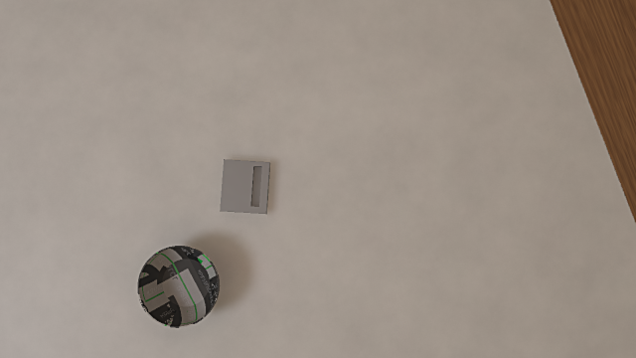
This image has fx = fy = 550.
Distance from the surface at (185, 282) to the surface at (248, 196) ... 12 cm
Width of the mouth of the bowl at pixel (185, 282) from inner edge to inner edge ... 9 cm
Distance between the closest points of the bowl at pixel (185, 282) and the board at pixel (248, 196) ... 5 cm
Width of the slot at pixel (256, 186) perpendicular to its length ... 1 cm
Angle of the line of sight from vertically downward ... 4 degrees
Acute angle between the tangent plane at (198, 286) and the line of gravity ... 90 degrees
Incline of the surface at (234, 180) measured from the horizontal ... 0 degrees
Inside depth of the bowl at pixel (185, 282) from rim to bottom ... 4 cm
